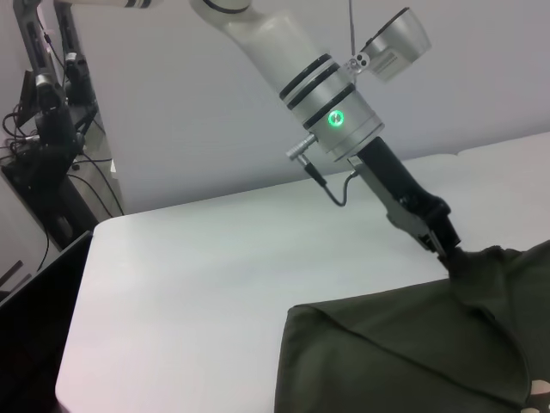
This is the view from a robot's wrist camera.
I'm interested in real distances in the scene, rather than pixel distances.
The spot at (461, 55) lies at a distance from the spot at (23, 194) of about 150.4 centimetres.
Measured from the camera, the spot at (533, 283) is 50.9 centimetres away.
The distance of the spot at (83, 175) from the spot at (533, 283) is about 183.8 centimetres.
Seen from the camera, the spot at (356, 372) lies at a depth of 43.1 centimetres.
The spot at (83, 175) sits 203.5 centimetres from the camera.
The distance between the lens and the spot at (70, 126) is 161.7 centimetres.
